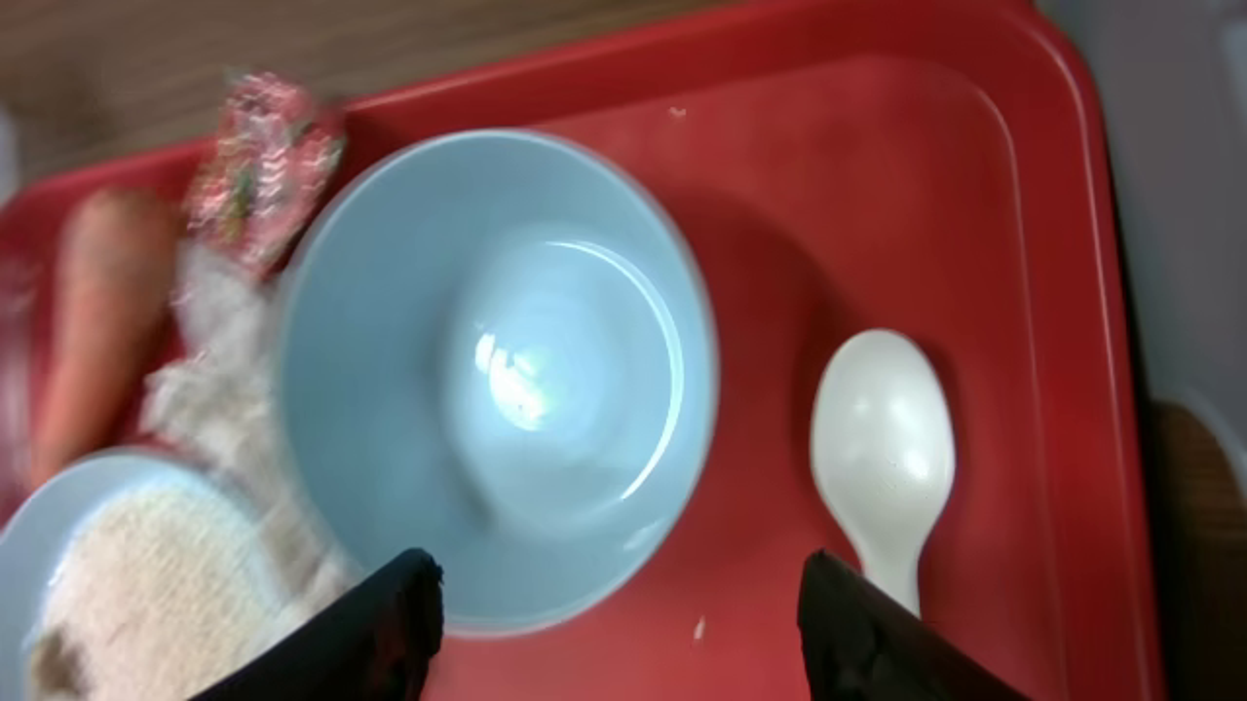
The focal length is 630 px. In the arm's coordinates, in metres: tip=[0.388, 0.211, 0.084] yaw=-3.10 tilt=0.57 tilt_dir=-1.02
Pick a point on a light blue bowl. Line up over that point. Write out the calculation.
Light blue bowl: pixel (499, 353)
Going straight down, the gripper lands at: (711, 493)
Offset right in the picture ≈ -0.065 m
Offset up in the picture ≈ 0.040 m
Picture right, in the arm's axes = (cos(yaw), sin(yaw)) = (cos(-3.10), sin(-3.10)) = (-0.999, -0.042)
Picture up, in the arm's axes = (-sin(yaw), cos(yaw)) = (0.042, -0.999)
Move = offset right × picture right + offset up × picture up = -0.065 × (-0.999, -0.042) + 0.040 × (0.042, -0.999) = (0.067, -0.037) m
Goal = tip + move = (0.388, 0.211) + (0.067, -0.037) = (0.455, 0.174) m
Distance to move = √(0.067² + (-0.037)²) = 0.077 m
Lined up to begin with (within 0.02 m)? 0.077 ≥ 0.02, so no
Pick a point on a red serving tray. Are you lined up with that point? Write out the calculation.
Red serving tray: pixel (860, 137)
Going straight down, the gripper lands at: (711, 493)
Offset right in the picture ≈ 0.041 m
Offset up in the picture ≈ 0.096 m
Picture right, in the arm's axes = (cos(yaw), sin(yaw)) = (cos(-3.10), sin(-3.10)) = (-0.999, -0.042)
Picture up, in the arm's axes = (-sin(yaw), cos(yaw)) = (0.042, -0.999)
Move = offset right × picture right + offset up × picture up = 0.041 × (-0.999, -0.042) + 0.096 × (0.042, -0.999) = (-0.037, -0.098) m
Goal = tip + move = (0.388, 0.211) + (-0.037, -0.098) = (0.351, 0.113) m
Distance to move = √((-0.037)² + (-0.098)²) = 0.105 m
Lined up (within 0.02 m)? 0.105 ≥ 0.02, so no
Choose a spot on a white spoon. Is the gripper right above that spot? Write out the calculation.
White spoon: pixel (881, 431)
Going straight down, the gripper lands at: (711, 493)
Offset right in the picture ≈ 0.044 m
Offset up in the picture ≈ 0.018 m
Picture right, in the arm's axes = (cos(yaw), sin(yaw)) = (cos(-3.10), sin(-3.10)) = (-0.999, -0.042)
Picture up, in the arm's axes = (-sin(yaw), cos(yaw)) = (0.042, -0.999)
Move = offset right × picture right + offset up × picture up = 0.044 × (-0.999, -0.042) + 0.018 × (0.042, -0.999) = (-0.043, -0.020) m
Goal = tip + move = (0.388, 0.211) + (-0.043, -0.020) = (0.345, 0.191) m
Distance to move = √((-0.043)² + (-0.020)²) = 0.047 m
Lined up (within 0.02 m)? 0.047 ≥ 0.02, so no
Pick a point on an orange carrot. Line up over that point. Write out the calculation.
Orange carrot: pixel (123, 230)
Going straight down, the gripper lands at: (711, 493)
Offset right in the picture ≈ -0.197 m
Offset up in the picture ≈ 0.082 m
Picture right, in the arm's axes = (cos(yaw), sin(yaw)) = (cos(-3.10), sin(-3.10)) = (-0.999, -0.042)
Picture up, in the arm's axes = (-sin(yaw), cos(yaw)) = (0.042, -0.999)
Move = offset right × picture right + offset up × picture up = -0.197 × (-0.999, -0.042) + 0.082 × (0.042, -0.999) = (0.200, -0.074) m
Goal = tip + move = (0.388, 0.211) + (0.200, -0.074) = (0.588, 0.137) m
Distance to move = √(0.200² + (-0.074)²) = 0.213 m
Lined up to begin with (within 0.02 m)? 0.213 ≥ 0.02, so no
